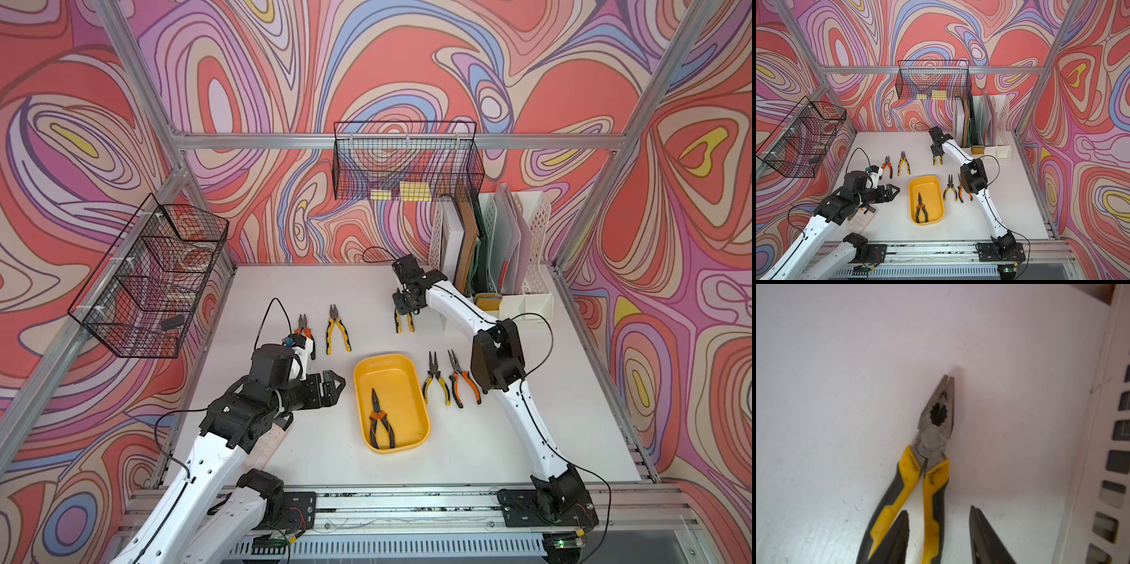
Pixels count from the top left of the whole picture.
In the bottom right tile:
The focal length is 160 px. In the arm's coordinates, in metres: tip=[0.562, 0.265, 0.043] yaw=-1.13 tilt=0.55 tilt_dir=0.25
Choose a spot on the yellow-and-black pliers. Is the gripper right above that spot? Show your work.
Yellow-and-black pliers: pixel (933, 442)
Where the gripper would land: (942, 510)
Gap right in the image: about -0.006 m
Gap up in the image: about 0.041 m
Image right, in the arm's axes = (cos(yaw), sin(yaw)) = (cos(-1.13), sin(-1.13)) = (0.427, -0.904)
Image up, in the arm's axes = (-sin(yaw), cos(yaw)) = (0.904, 0.427)
Move = gap right * image right + gap up * image up = -0.006 * (0.427, -0.904) + 0.041 * (0.904, 0.427) = (0.035, 0.023) m
Target = tip + move = (0.562, 0.265) + (0.035, 0.023) = (0.597, 0.288) m
Length of the move = sqrt(0.035^2 + 0.023^2) = 0.042 m
Lined up (within 0.02 m)? 0.042 >= 0.02, so no
